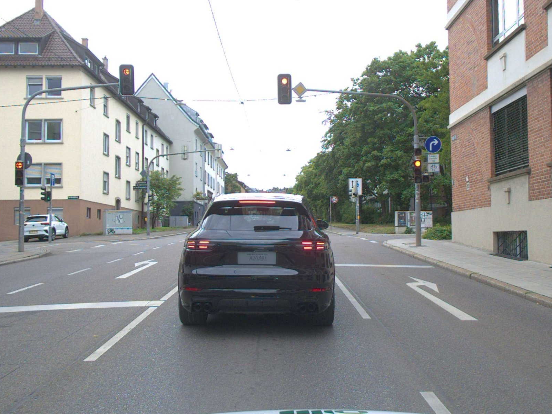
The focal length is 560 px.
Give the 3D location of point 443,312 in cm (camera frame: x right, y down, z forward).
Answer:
(249, 149, 822)

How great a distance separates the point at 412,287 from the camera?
10670 mm

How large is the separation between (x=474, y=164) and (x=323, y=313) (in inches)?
534

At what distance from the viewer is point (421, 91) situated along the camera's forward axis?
148 ft

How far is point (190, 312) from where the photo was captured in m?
6.98

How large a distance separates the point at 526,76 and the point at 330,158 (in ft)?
140

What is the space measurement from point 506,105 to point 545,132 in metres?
2.74

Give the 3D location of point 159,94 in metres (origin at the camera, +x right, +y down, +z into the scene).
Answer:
(-14.50, -13.43, 70.20)

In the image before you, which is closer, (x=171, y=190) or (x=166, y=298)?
(x=166, y=298)

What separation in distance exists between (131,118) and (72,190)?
1469 centimetres

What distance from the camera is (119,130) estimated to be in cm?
4810

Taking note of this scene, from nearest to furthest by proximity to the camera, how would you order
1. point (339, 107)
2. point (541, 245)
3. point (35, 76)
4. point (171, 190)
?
point (541, 245) → point (35, 76) → point (339, 107) → point (171, 190)

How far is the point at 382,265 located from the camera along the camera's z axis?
588 inches

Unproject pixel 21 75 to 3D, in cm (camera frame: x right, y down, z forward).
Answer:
(-1743, -860, 3879)

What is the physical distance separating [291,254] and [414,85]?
140 feet

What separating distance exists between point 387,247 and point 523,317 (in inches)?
526

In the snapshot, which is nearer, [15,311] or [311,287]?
[311,287]

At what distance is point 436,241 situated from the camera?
21789 mm

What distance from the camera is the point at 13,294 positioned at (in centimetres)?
1061

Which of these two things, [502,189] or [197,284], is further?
[502,189]

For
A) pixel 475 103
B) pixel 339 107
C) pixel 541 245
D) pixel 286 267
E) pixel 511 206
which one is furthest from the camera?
pixel 339 107

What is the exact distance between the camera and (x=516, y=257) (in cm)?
1512

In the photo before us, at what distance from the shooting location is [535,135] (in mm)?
14107
